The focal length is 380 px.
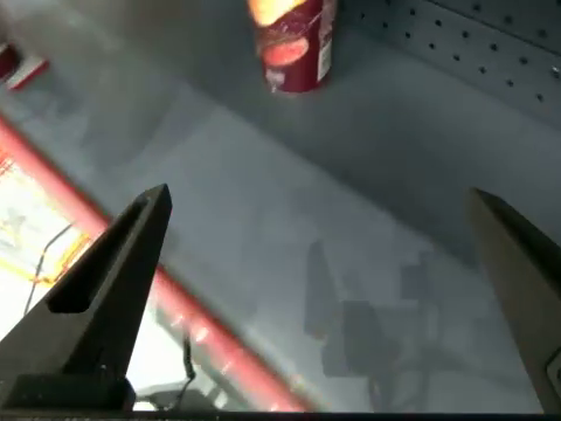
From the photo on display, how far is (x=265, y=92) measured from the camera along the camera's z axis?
15.04 inches

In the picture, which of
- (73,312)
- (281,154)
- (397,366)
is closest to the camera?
(73,312)

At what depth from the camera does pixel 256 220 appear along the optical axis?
325 millimetres

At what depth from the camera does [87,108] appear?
0.391 metres

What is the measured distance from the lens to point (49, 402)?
62 millimetres

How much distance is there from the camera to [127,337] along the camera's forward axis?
9.1 centimetres

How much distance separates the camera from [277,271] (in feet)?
1.002

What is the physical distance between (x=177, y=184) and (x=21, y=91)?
0.713 feet

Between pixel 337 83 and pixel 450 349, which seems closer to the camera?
pixel 450 349

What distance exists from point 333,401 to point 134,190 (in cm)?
24.0

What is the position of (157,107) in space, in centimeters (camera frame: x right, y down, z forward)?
(-12.4, -10.4, 38.4)

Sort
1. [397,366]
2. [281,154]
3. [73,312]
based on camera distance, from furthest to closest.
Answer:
[281,154]
[397,366]
[73,312]

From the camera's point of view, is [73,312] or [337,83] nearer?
[73,312]

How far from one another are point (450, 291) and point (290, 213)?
0.142m

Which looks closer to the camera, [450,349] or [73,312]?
[73,312]

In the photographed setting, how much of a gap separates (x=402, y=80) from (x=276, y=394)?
307 mm

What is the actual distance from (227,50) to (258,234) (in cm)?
21.7

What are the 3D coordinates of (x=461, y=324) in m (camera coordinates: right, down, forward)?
(0.134, 0.085, 0.280)

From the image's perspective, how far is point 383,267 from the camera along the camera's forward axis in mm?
301

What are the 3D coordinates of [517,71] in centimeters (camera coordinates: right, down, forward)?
(19.7, -11.5, 30.9)

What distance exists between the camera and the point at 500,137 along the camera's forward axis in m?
0.343

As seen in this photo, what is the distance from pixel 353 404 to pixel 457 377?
7.7 centimetres

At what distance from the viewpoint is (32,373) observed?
0.064 metres
